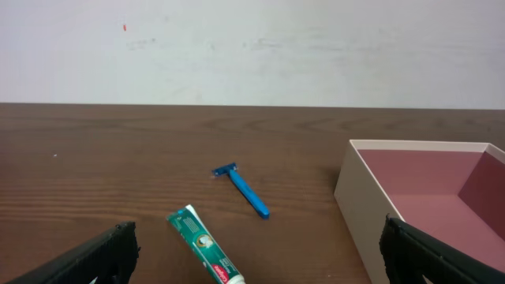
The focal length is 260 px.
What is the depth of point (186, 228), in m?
0.29
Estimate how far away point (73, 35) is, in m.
0.51
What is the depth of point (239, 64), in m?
0.57
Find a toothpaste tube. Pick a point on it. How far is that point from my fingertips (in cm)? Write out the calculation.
Where the fingertips would meet: pixel (251, 233), depth ≈ 9.5 cm
Toothpaste tube: pixel (185, 220), depth ≈ 29.9 cm
Ahead = object depth - fingertip depth = 29.9 - 9.5 = 20.4 cm
Right of the fingertips ≈ -7.9 cm
Down from the fingertips ≈ 5.7 cm
Distance = √(ahead² + right² + down²) = √(20.4² + (-7.9)² + 5.7²) = 22.6 cm
